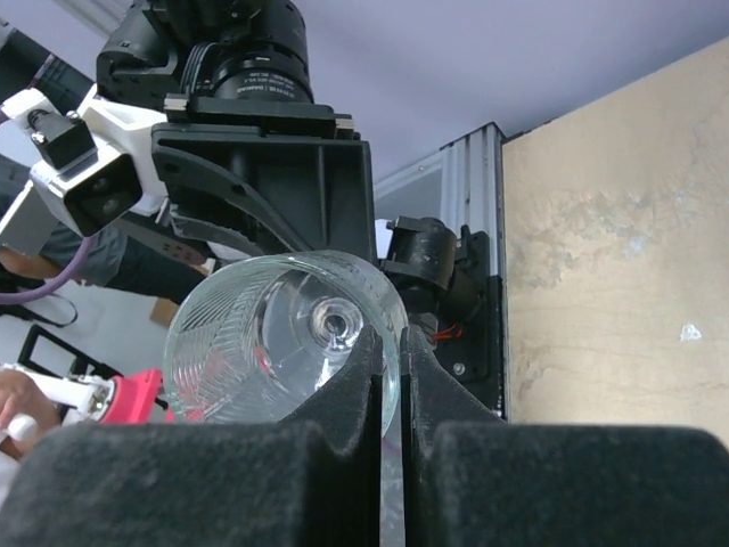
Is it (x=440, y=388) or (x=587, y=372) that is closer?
(x=440, y=388)

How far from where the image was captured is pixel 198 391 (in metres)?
0.153

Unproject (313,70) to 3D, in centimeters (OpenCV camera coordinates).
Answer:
(-7.0, -28.5, 70.2)

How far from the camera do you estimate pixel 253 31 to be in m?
0.282

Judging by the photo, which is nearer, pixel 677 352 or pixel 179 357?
pixel 179 357

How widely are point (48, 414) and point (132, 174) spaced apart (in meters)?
0.898

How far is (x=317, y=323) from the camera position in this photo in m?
0.168

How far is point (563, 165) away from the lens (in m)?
0.607

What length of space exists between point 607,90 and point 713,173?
0.236m

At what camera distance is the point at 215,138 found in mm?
230

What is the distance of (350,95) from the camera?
72.8 centimetres

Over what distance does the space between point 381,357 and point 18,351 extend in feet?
8.280

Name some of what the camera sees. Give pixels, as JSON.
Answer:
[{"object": "glass wall", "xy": [259, 342]}]

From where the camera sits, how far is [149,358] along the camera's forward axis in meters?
2.676

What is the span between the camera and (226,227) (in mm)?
263

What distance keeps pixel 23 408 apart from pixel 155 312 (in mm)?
1966

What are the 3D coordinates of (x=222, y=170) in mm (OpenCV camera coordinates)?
(-63, -46, 227)

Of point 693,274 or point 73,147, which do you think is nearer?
point 73,147
